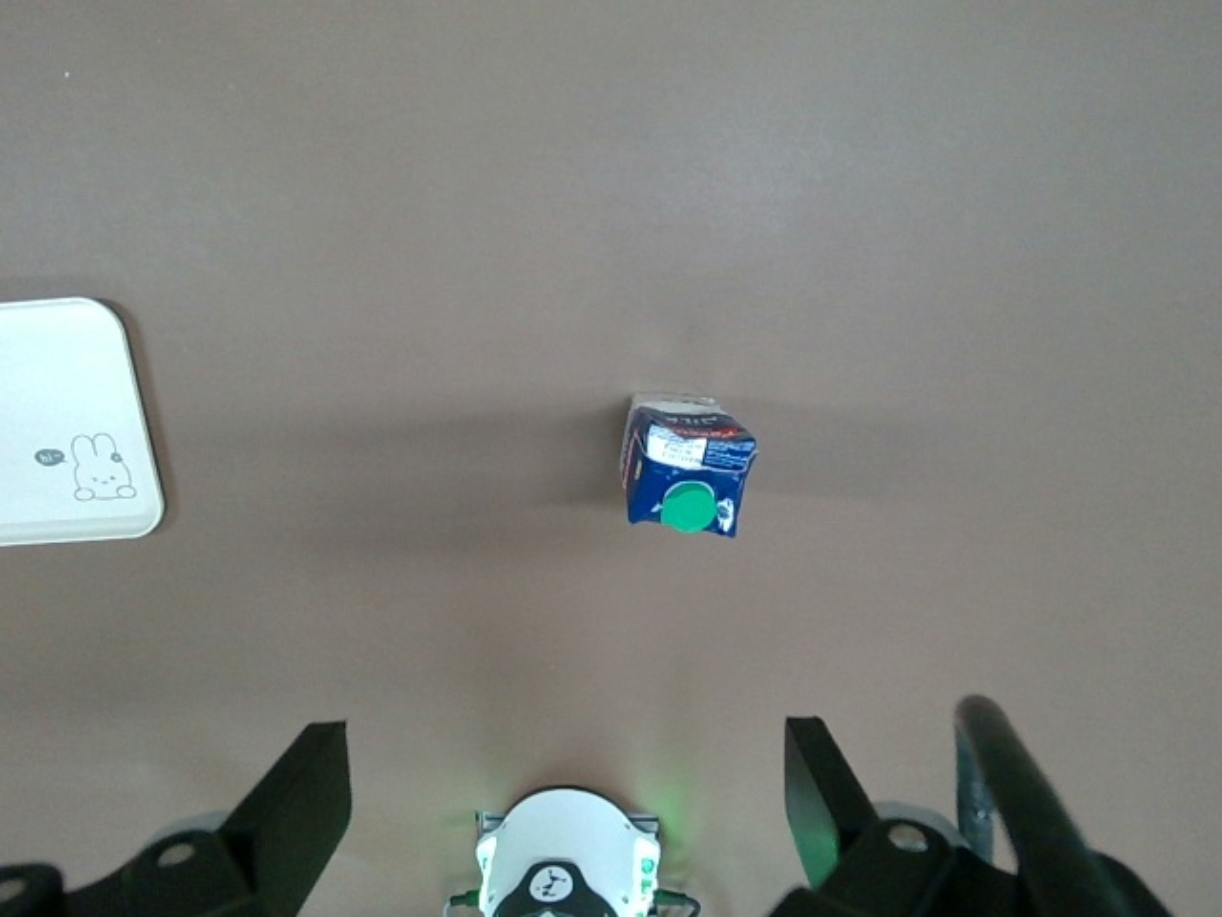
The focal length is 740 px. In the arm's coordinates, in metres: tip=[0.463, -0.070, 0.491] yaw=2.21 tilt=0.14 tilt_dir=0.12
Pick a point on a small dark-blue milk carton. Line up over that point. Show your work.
Small dark-blue milk carton: pixel (684, 457)
Spot straight below the gripper: (634, 403)
Error right in the image ≈ 0.035 m
Error up in the image ≈ -0.008 m
Image right, in the arm's axes = (cos(yaw), sin(yaw)) = (cos(2.21), sin(2.21)) = (-0.597, 0.803)
Image up, in the arm's axes = (-sin(yaw), cos(yaw)) = (-0.803, -0.597)
Move = error right × image right + error up × image up = 0.035 × (-0.597, 0.803) + (-0.008) × (-0.803, -0.597) = (-0.014, 0.033) m
New position = tip + move = (0.463, -0.070) + (-0.014, 0.033) = (0.449, -0.037) m
Length of the move = √((-0.014)² + 0.033²) = 0.036 m
Lined up before moving (within 0.02 m)? 0.036 ≥ 0.02, so no
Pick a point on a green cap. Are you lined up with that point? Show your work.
Green cap: pixel (690, 505)
Spot straight below the gripper: (634, 403)
Error right in the image ≈ 0.039 m
Error up in the image ≈ -0.036 m
Image right, in the arm's axes = (cos(yaw), sin(yaw)) = (cos(2.21), sin(2.21)) = (-0.597, 0.803)
Image up, in the arm's axes = (-sin(yaw), cos(yaw)) = (-0.803, -0.597)
Move = error right × image right + error up × image up = 0.039 × (-0.597, 0.803) + (-0.036) × (-0.803, -0.597) = (0.006, 0.053) m
New position = tip + move = (0.463, -0.070) + (0.006, 0.053) = (0.469, -0.017) m
Length of the move = √(0.006² + 0.053²) = 0.053 m
Lined up (within 0.02 m)? 0.053 ≥ 0.02, so no
